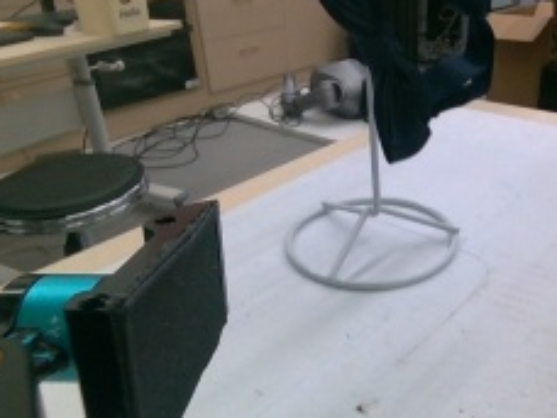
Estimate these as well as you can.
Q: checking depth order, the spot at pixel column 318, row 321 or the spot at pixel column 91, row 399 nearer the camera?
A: spot at pixel column 91, row 399
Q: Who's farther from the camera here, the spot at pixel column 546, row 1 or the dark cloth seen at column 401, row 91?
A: spot at pixel column 546, row 1
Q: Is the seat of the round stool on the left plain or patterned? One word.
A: Plain
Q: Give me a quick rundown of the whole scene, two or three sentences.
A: It's an indoor workspace with a white-topped table holding a light grey wire stand with a round base, and dark blue fabric hanging at the top of it. A black gripper pad with a teal part behind it comes in from the lower left. In the background there's a round black stool, beige cabinets and drawers, and a tangle of cables.
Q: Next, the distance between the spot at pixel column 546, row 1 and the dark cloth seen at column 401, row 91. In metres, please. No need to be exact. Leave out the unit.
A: 2.4
